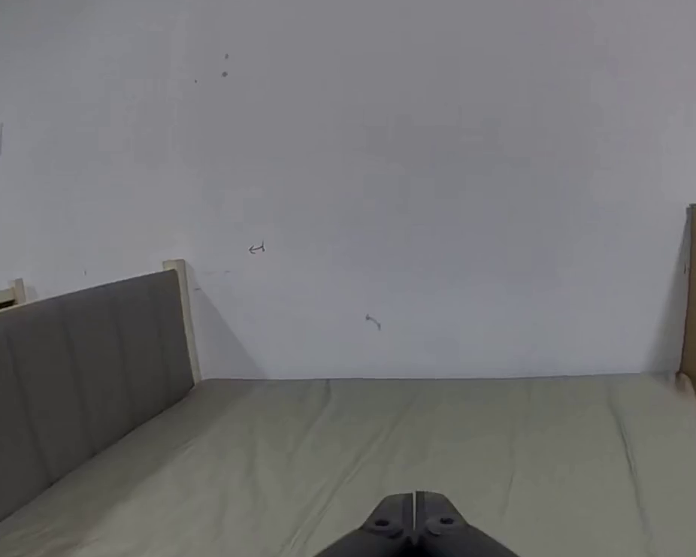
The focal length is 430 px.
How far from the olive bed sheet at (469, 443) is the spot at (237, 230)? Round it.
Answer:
Around 88 cm.
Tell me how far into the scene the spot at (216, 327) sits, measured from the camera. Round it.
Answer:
Around 131 cm.
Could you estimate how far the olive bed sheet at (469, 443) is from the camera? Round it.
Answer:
Around 77 cm.
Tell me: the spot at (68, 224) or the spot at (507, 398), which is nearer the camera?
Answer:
The spot at (507, 398).
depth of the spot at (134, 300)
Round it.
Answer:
Around 104 cm.
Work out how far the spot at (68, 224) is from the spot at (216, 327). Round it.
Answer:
Around 74 cm.
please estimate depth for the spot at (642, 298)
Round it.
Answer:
Around 101 cm.
